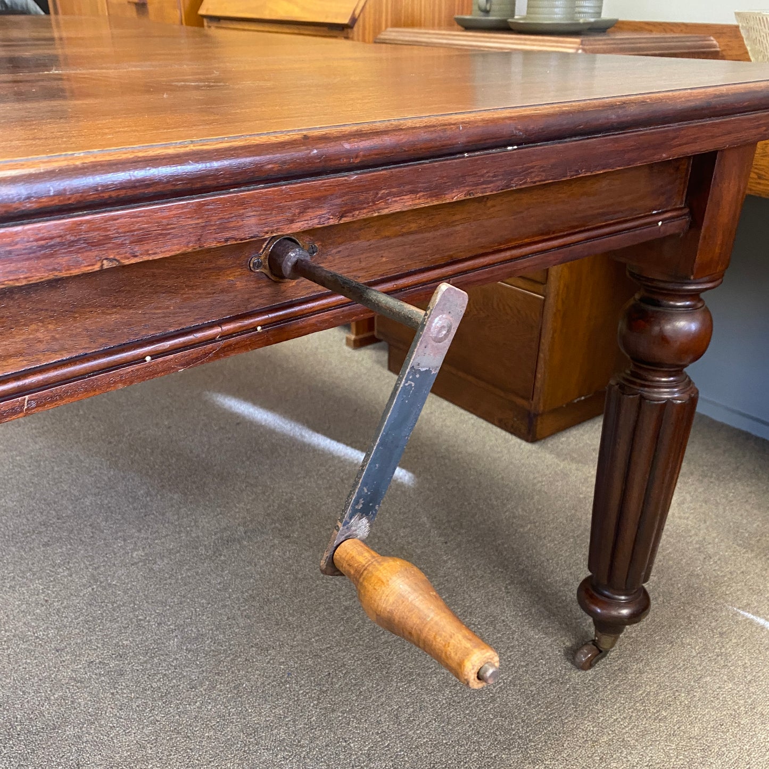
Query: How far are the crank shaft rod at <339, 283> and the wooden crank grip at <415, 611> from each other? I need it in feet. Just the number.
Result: 0.8
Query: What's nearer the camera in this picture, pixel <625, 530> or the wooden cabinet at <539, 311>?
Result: pixel <625, 530>
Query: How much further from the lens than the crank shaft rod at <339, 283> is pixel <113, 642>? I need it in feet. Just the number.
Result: 2.3
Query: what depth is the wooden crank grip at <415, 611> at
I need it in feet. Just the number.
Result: 2.4
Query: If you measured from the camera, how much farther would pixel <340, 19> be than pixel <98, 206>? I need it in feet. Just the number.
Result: 4.5
